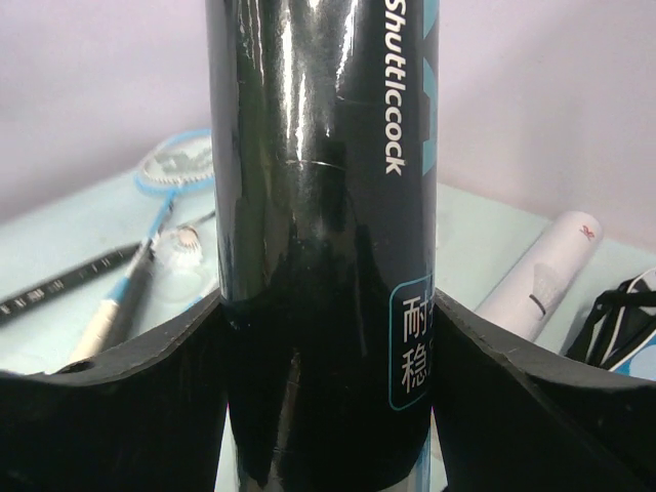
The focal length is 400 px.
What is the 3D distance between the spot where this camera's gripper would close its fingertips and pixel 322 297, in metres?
0.06

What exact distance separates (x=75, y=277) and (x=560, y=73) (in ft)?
2.31

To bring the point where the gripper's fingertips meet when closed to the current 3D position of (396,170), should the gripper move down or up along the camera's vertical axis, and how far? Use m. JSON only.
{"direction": "up", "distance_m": 0.035}

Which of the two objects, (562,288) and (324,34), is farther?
(562,288)

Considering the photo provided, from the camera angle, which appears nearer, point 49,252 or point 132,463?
point 132,463

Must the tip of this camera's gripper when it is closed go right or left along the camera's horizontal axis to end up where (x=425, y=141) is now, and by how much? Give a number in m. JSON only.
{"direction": "right", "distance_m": 0.025}

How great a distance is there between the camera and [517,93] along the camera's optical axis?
1.930 feet

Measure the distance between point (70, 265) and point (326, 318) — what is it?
592 millimetres

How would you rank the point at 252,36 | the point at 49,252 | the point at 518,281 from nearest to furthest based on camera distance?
the point at 252,36 → the point at 518,281 → the point at 49,252

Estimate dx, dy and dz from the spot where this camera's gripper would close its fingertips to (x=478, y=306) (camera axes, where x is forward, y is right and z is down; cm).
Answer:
(30.4, 16.6, 4.9)

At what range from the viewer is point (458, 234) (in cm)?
61.5

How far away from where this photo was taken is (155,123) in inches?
33.45

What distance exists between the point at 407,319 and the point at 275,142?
5.4cm

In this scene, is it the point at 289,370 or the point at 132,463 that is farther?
the point at 289,370

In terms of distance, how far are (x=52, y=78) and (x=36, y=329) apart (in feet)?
1.49

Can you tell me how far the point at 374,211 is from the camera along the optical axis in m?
0.09

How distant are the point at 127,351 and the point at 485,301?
16.56 inches

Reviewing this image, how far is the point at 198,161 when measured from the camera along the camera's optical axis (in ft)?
2.49

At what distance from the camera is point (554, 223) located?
55.0 centimetres

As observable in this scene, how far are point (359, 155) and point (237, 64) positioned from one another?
3.6 cm

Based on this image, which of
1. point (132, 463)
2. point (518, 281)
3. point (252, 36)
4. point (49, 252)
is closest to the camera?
point (132, 463)

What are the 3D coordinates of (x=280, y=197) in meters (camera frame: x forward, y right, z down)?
(0.093, -0.012, -0.012)

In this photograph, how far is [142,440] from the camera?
70mm

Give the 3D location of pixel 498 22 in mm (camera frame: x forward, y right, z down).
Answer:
(554, 232, -317)

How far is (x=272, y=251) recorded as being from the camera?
0.10 m

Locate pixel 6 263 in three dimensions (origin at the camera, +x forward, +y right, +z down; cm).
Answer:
(56.4, -46.5, 2.1)

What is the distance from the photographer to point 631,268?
550mm
